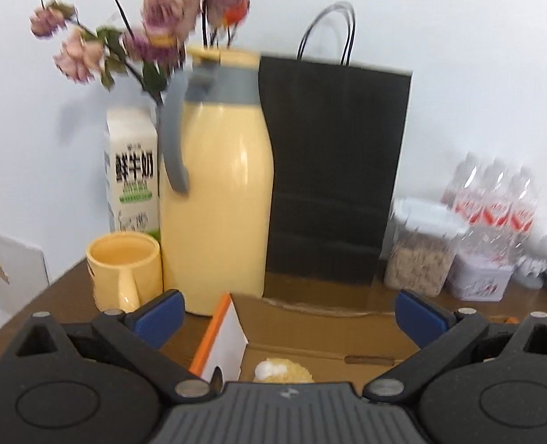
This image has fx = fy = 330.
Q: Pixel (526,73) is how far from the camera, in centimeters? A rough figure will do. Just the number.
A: 45
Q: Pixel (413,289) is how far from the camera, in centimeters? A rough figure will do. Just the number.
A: 49
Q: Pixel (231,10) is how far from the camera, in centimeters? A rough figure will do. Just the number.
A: 31
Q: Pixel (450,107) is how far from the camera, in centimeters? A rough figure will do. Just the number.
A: 51
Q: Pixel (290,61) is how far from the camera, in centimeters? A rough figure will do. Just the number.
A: 44
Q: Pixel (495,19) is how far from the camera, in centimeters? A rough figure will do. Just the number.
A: 43
